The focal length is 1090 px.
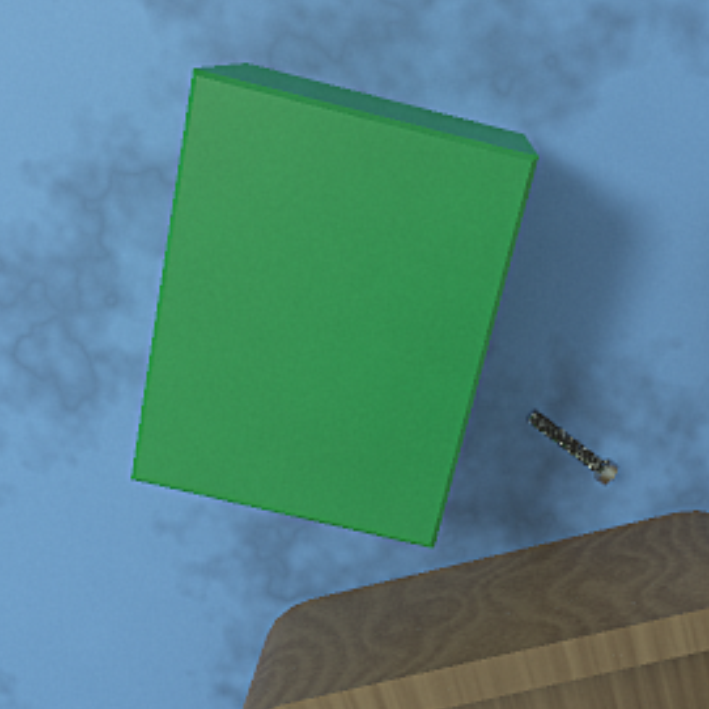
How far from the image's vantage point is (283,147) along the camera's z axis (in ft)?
0.495

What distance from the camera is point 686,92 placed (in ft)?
0.596

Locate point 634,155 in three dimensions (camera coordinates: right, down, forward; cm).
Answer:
(4.8, -3.4, 18.5)

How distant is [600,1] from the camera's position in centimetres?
17.9

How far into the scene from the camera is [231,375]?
0.526 feet

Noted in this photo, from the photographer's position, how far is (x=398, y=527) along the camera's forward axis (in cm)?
16.4

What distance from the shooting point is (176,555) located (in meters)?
0.214

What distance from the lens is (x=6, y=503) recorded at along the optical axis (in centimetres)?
21.4

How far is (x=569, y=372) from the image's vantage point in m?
0.196

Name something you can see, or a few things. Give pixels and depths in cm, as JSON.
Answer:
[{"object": "bolt", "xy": [574, 448], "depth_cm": 19.6}, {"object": "box", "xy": [325, 299], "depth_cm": 15.6}]
